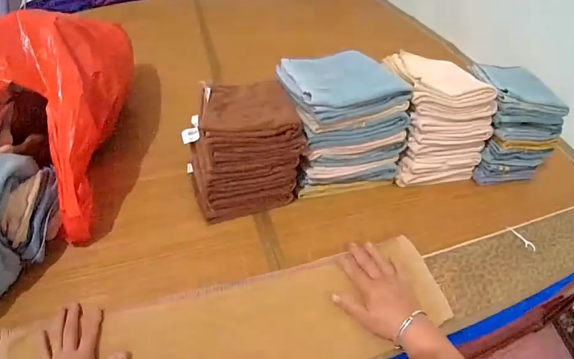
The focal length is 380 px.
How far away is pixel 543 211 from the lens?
626mm

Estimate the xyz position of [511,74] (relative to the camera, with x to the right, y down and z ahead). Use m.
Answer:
(0.445, -0.234, 0.653)

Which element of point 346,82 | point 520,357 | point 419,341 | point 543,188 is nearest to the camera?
point 419,341

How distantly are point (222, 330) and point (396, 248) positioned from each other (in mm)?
284

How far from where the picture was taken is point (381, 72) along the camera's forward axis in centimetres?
57.3

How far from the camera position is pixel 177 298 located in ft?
1.606

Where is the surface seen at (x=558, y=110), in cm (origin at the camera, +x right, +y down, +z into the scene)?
(51.1, -15.6, 57.9)

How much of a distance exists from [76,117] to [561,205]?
2.974 feet

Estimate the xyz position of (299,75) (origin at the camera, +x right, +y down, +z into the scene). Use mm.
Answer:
(16, -167, 590)

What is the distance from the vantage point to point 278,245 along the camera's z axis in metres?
0.548

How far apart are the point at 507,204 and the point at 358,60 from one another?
1.295 feet

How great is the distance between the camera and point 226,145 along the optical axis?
1.673 feet

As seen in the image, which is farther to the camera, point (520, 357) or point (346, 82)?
point (520, 357)

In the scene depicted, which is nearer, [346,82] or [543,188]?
[346,82]

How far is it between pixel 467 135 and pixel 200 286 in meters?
0.515

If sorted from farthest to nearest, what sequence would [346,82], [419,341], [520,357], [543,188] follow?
[520,357], [543,188], [346,82], [419,341]

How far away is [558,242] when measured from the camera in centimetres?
57.3

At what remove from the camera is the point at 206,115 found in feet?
1.758

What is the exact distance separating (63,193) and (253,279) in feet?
0.987

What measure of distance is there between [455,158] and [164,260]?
0.524 meters

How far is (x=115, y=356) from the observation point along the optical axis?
410 millimetres

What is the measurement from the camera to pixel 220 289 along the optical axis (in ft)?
1.623
